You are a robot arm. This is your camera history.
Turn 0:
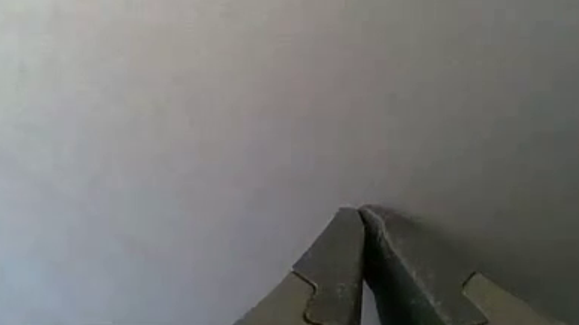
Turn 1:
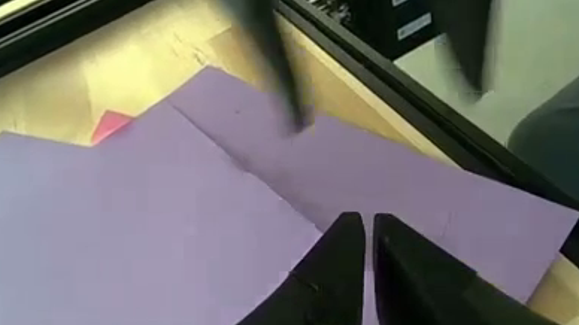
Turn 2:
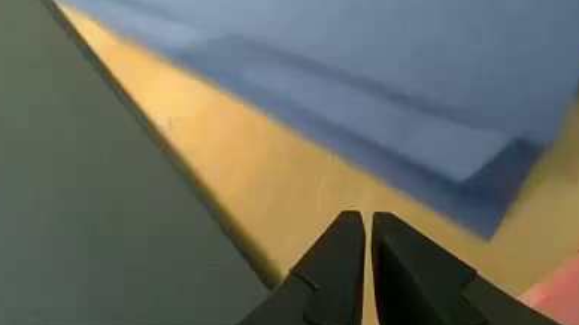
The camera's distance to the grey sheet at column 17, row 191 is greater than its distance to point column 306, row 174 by 5.1 centimetres.
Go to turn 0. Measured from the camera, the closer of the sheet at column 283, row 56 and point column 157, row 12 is the sheet at column 283, row 56.
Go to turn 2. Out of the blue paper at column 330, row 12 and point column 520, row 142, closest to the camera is point column 520, row 142.
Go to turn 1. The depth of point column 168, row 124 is 28.5 centimetres.
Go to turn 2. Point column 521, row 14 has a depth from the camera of 12.1 centimetres.
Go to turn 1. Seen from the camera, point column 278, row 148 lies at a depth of 24.3 centimetres.
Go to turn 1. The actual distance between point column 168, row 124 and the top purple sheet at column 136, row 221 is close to 6.9 centimetres.
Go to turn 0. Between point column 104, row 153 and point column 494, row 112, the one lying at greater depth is point column 104, row 153.
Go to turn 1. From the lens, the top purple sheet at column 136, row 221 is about 23.9 centimetres away.
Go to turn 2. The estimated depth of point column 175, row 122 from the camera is 16.5 centimetres.
